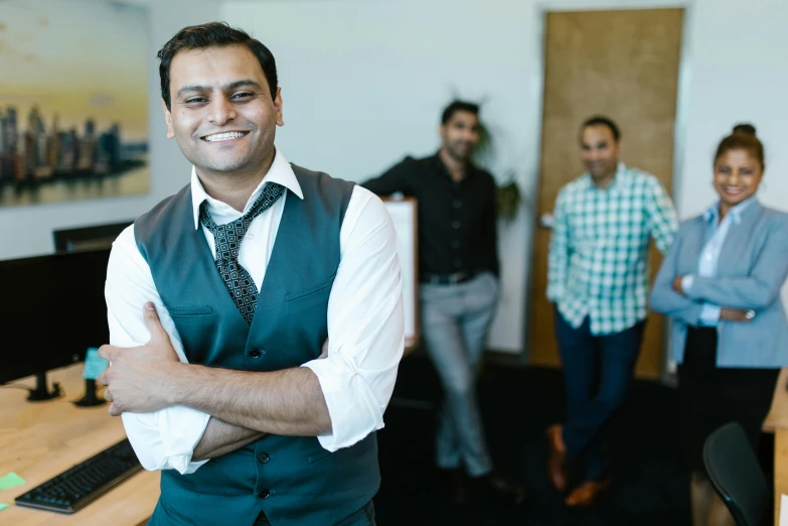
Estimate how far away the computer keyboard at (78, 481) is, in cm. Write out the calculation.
Edges: (16, 504), (129, 443)
True span ~ 29.9 cm
Span in pixels = sqrt((129 - 16)**2 + (504 - 443)**2) = 128 px
Focal length ~ 700 px
Distance = focal length * true span / span in pixels = 700 * 29.9 / 128 = 163.5 cm
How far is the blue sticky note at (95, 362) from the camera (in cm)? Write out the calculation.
Edges: (95, 347), (95, 380)
True span ~ 9.9 cm
Span in pixels = 380 - 347 = 33 px
Distance = focal length * true span / span in pixels = 700 * 9.9 / 33 = 210.0 cm
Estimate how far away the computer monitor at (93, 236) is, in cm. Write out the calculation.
Edges: (52, 232), (132, 222)
True span ~ 29.6 cm
Span in pixels = sqrt((132 - 52)**2 + (232 - 222)**2) = 81 px
Distance = focal length * true span / span in pixels = 700 * 29.6 / 81 = 255.8 cm
